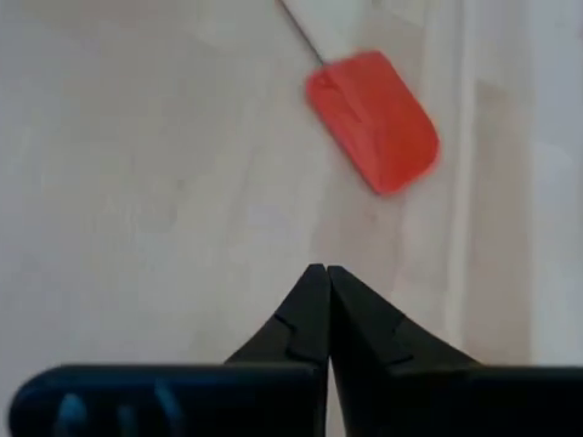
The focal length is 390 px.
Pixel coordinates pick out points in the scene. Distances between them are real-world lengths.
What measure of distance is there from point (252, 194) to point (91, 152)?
8.1 cm

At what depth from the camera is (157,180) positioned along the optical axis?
0.642ft

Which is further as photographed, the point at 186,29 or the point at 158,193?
the point at 186,29

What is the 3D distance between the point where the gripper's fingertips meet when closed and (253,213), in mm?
103

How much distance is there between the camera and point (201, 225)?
0.642ft

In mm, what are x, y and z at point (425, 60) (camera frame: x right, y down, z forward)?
(94, -111, 273)

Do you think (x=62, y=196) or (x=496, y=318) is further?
(x=496, y=318)

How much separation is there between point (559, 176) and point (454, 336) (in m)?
0.151

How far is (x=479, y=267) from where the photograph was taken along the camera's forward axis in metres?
0.236

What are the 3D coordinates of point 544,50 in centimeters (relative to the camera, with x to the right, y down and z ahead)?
(20.5, -13.6, 31.4)

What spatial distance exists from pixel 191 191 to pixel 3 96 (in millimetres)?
98

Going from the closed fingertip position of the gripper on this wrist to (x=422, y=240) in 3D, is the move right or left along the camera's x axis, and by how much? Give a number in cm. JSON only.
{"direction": "right", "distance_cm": 6.6}

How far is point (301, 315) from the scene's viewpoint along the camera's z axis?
0.074m

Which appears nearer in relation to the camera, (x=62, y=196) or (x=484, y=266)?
(x=62, y=196)

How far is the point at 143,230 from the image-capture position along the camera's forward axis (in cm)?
18.7

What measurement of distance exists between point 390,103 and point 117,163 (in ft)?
0.517

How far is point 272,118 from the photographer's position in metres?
0.224

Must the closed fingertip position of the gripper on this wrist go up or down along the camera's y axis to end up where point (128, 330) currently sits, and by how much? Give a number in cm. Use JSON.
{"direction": "down", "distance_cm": 3.1}

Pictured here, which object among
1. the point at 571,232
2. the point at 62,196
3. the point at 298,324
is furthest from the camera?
the point at 571,232

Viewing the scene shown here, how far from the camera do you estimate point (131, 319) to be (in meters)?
0.175

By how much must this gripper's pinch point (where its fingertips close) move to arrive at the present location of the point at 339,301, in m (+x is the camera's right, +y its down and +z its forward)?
(0.000, -0.001, -0.026)

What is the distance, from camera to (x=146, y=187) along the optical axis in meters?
0.193

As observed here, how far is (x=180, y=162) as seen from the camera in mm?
202

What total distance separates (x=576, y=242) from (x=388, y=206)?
143 mm

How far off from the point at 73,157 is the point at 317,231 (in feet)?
0.415

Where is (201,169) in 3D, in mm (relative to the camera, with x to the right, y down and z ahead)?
(-47, -26, 204)

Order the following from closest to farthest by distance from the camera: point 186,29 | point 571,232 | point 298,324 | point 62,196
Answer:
1. point 298,324
2. point 62,196
3. point 186,29
4. point 571,232
